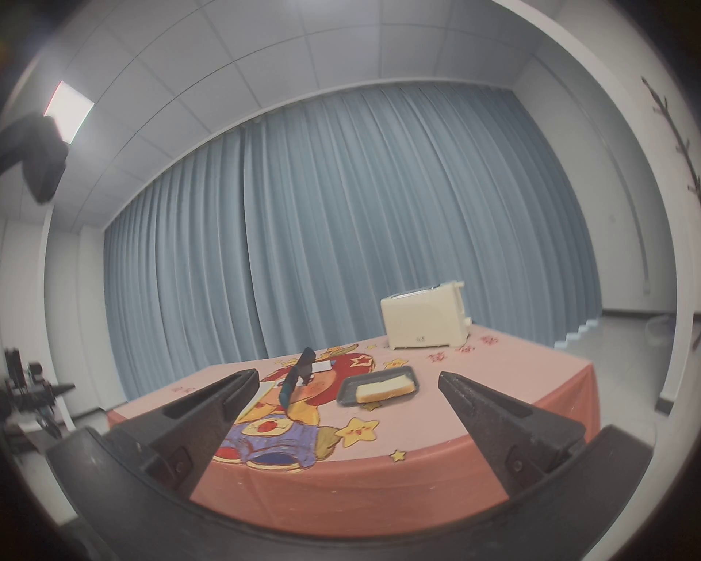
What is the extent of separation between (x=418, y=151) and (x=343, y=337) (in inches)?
60.39

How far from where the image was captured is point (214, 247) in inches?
53.74

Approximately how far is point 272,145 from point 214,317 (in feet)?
5.114

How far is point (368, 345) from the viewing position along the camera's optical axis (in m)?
0.671

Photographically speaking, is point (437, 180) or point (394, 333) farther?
point (437, 180)

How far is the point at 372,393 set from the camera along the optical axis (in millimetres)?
286

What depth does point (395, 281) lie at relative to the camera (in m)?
1.241

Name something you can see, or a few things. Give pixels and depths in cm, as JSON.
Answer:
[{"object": "knife", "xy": [294, 376], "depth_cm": 39.3}, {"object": "small grey plate", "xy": [349, 395], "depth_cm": 34.0}, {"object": "cream toaster", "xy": [426, 316], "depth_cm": 46.6}]

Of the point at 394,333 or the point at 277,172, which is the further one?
the point at 277,172

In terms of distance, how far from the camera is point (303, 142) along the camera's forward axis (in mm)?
1378

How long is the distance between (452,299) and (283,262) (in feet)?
3.786

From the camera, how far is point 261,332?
4.279 ft

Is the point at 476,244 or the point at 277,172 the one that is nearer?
the point at 476,244

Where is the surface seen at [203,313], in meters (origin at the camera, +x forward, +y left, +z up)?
(1.353, 1.242, -0.282)

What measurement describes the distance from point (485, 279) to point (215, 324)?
2125mm

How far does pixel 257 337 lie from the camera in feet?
4.182

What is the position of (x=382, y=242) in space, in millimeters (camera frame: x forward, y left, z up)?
(1268, -217, 254)

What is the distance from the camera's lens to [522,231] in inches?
46.17
